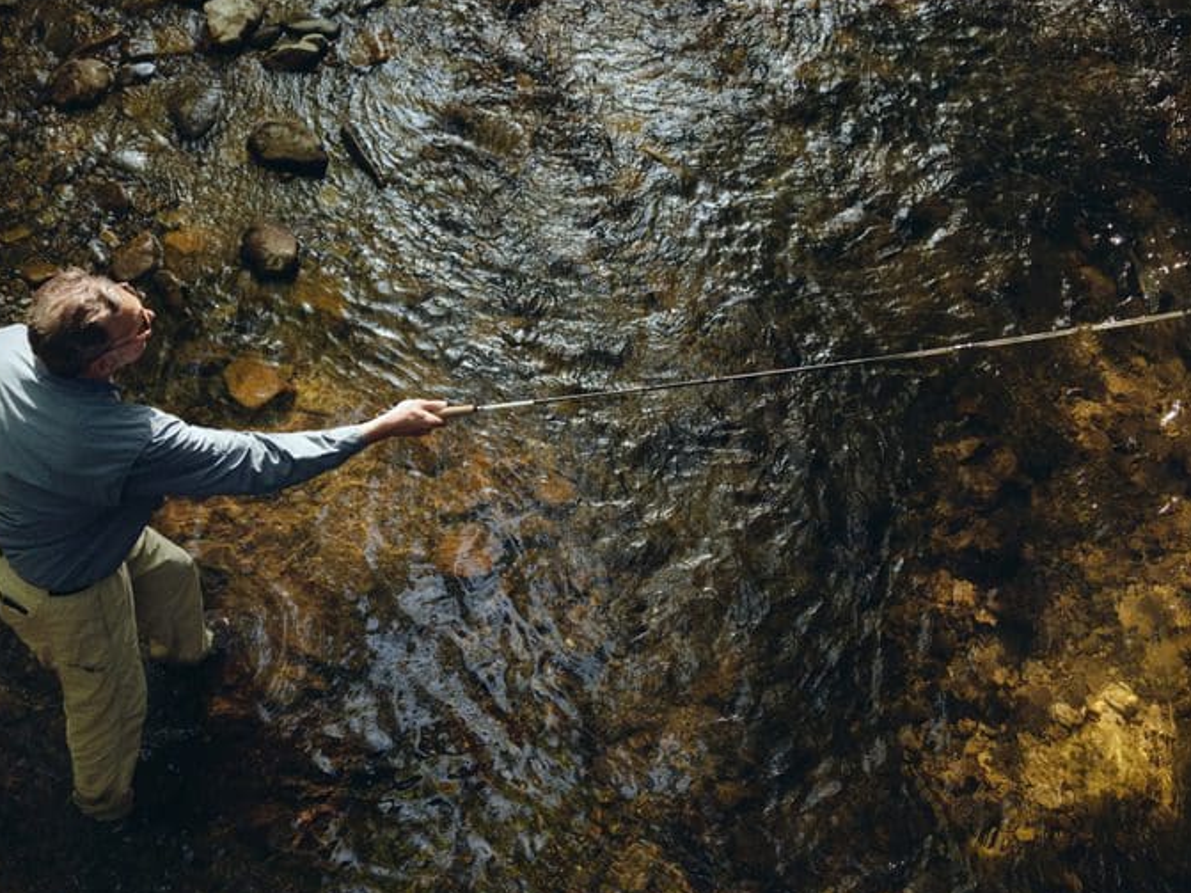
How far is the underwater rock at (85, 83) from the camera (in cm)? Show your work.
Opposite edges: (49, 83), (114, 83)
Actual size ~ 29.6 cm
Size in the image = 114 - 49 = 65 px
Focal length ~ 1130 px
Distance from the camera = focal length * actual size / size in the image = 1130 * 29.6 / 65 = 514.6 cm
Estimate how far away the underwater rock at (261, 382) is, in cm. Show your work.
Opposite edges: (223, 382), (291, 383)
Actual size ~ 27.2 cm
Size in the image = sqrt((291 - 223)**2 + (383 - 382)**2) = 68 px
Distance from the camera = focal length * actual size / size in the image = 1130 * 27.2 / 68 = 452.0 cm
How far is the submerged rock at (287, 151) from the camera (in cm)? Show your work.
Opposite edges: (246, 142), (329, 156)
Actual size ~ 38.1 cm
Size in the image = sqrt((329 - 246)**2 + (156 - 142)**2) = 84 px
Distance from the camera = focal length * actual size / size in the image = 1130 * 38.1 / 84 = 512.5 cm
